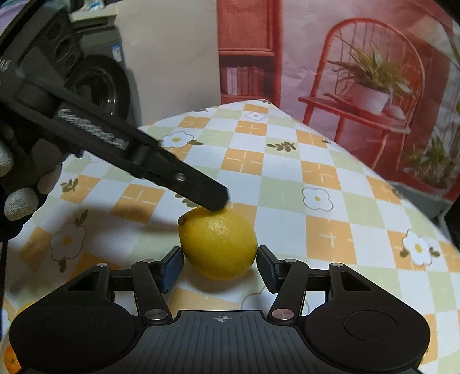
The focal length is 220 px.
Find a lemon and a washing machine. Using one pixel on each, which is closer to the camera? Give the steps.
Lemon: pixel (218, 244), depth ≈ 12.3 cm
Washing machine: pixel (100, 80), depth ≈ 85.0 cm
Depths: 12.3 < 85.0
Answer: lemon
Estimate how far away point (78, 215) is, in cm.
22.2
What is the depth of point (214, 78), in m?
0.897
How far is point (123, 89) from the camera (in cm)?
94.7
